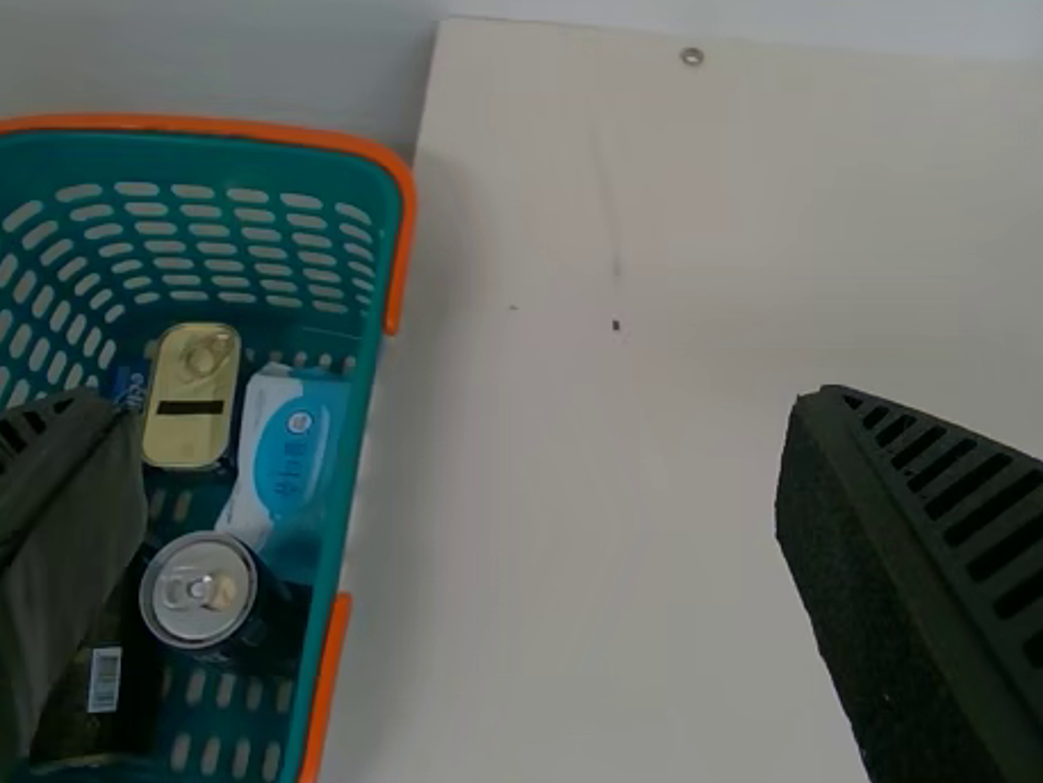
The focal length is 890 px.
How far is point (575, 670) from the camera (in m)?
0.416
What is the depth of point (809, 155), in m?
0.550
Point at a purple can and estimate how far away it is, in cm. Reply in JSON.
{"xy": [199, 588], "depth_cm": 41.4}
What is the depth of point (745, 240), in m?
0.522
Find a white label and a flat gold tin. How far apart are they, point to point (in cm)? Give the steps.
White label: pixel (108, 679), depth ≈ 47.5 cm
Flat gold tin: pixel (194, 388), depth ≈ 57.3 cm
Gap across the image ≈ 15.2 cm
Depth gap = 57.3 − 47.5 = 9.8 cm
Distance = √(gap across the image² + depth gap²) = √(15.2² + 9.8²) = 18.1 cm
